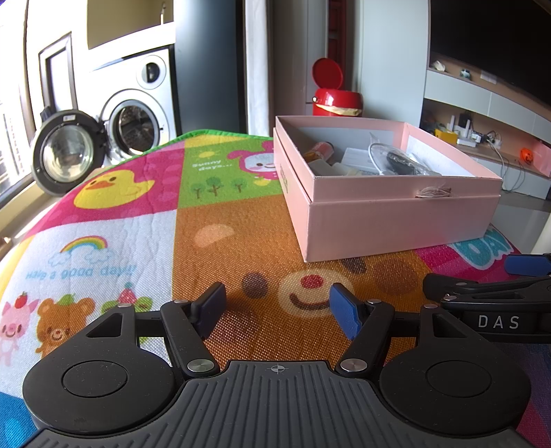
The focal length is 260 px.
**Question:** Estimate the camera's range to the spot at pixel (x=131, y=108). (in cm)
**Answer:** Approximately 121.5 centimeters

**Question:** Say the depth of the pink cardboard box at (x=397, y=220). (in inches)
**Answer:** Approximately 7.0 inches

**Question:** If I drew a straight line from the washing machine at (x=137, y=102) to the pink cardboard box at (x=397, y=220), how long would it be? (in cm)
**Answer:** Approximately 141.6 centimeters

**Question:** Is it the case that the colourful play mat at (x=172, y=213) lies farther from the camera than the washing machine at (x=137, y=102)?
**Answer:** No

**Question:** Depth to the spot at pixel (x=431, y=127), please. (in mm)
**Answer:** Approximately 1597 millimeters

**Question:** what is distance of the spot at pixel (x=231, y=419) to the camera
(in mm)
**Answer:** Approximately 42 millimeters

